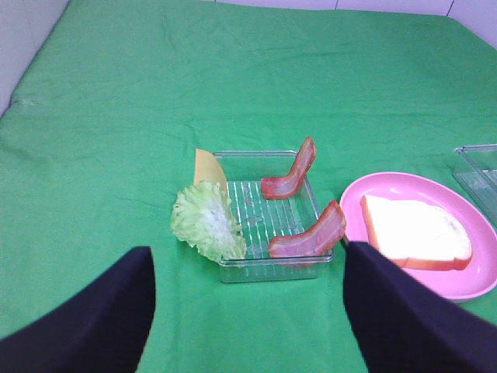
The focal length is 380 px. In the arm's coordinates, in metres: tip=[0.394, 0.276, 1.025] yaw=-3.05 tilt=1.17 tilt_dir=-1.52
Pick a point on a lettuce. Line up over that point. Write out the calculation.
Lettuce: at (204, 221)
Going straight down, the gripper lands: below the image
Error right in the image ≈ -0.017 m
Error up in the image ≈ 0.211 m
Image right, in the arm's axes = (cos(yaw), sin(yaw)) = (cos(-3.05), sin(-3.05)) = (-0.996, -0.091)
Image up, in the arm's axes = (-sin(yaw), cos(yaw)) = (0.091, -0.996)
Move = error right × image right + error up × image up = -0.017 × (-0.996, -0.091) + 0.211 × (0.091, -0.996) = (0.036, -0.209) m
Target = tip + move = (0.394, 0.276) + (0.036, -0.209) = (0.430, 0.067) m
Distance to move = √(0.036² + (-0.209)²) = 0.212 m
Lined up before moving (within 0.02 m)? 0.212 ≥ 0.02, so no
